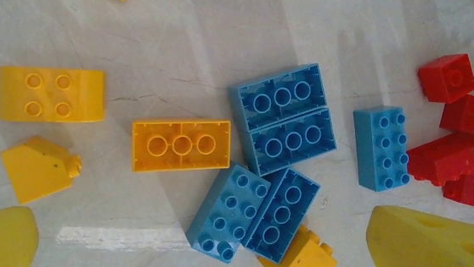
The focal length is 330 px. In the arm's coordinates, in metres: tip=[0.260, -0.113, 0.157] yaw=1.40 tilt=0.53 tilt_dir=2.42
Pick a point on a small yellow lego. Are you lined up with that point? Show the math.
Small yellow lego: at (41, 168)
Spot straight below the gripper: (145, 153)
Offset right in the image ≈ -0.058 m
Offset up in the image ≈ -0.003 m
Image right, in the arm's axes = (cos(yaw), sin(yaw)) = (cos(1.40), sin(1.40)) = (0.170, 0.985)
Image up, in the arm's axes = (-sin(yaw), cos(yaw)) = (-0.985, 0.170)
Move = offset right × image right + offset up × image up = -0.058 × (0.170, 0.985) + (-0.003) × (-0.985, 0.170) = (-0.007, -0.058) m
Goal = tip + move = (0.260, -0.113) + (-0.007, -0.058) = (0.253, -0.171) m
Length of the move = √((-0.007)² + (-0.058)²) = 0.058 m
Lined up (within 0.02 m)? 0.058 ≥ 0.02, so no
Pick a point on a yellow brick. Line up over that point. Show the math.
Yellow brick: at (41, 95)
Spot straight below the gripper: (145, 153)
Offset right in the image ≈ -0.059 m
Offset up in the image ≈ 0.037 m
Image right, in the arm's axes = (cos(yaw), sin(yaw)) = (cos(1.40), sin(1.40)) = (0.170, 0.985)
Image up, in the arm's axes = (-sin(yaw), cos(yaw)) = (-0.985, 0.170)
Move = offset right × image right + offset up × image up = -0.059 × (0.170, 0.985) + 0.037 × (-0.985, 0.170) = (-0.046, -0.052) m
Goal = tip + move = (0.260, -0.113) + (-0.046, -0.052) = (0.214, -0.165) m
Length of the move = √((-0.046)² + (-0.052)²) = 0.069 m
Already lined up (within 0.02 m)? 0.069 ≥ 0.02, so no
